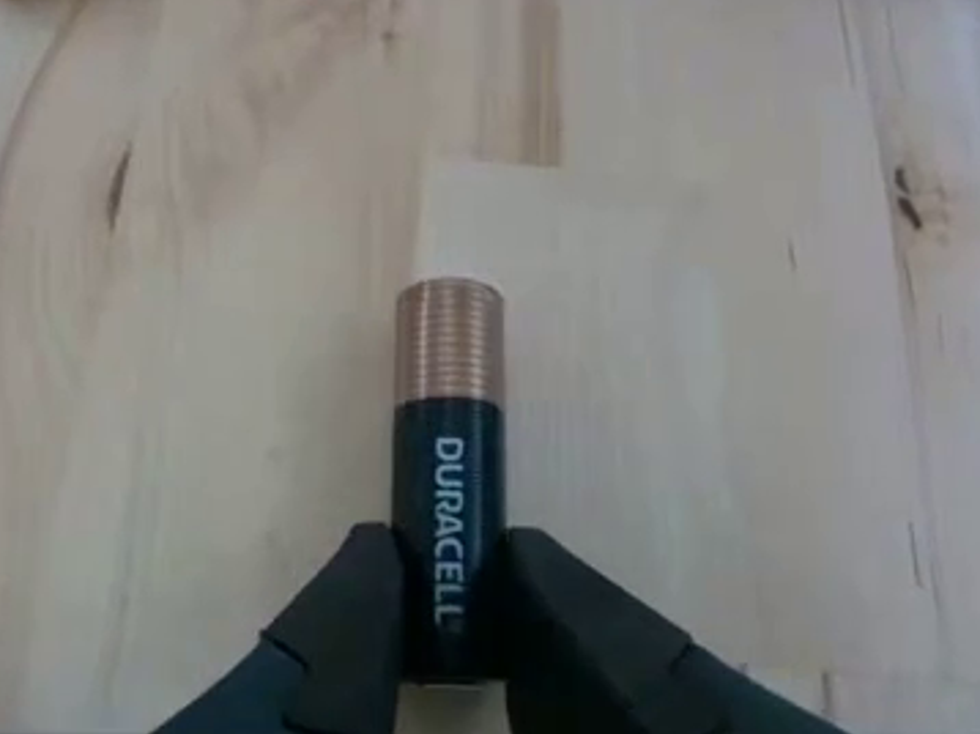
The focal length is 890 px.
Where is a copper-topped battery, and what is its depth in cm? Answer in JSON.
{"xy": [450, 305], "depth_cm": 11.2}
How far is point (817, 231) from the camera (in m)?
0.128
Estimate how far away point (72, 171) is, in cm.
12.9
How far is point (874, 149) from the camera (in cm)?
13.3
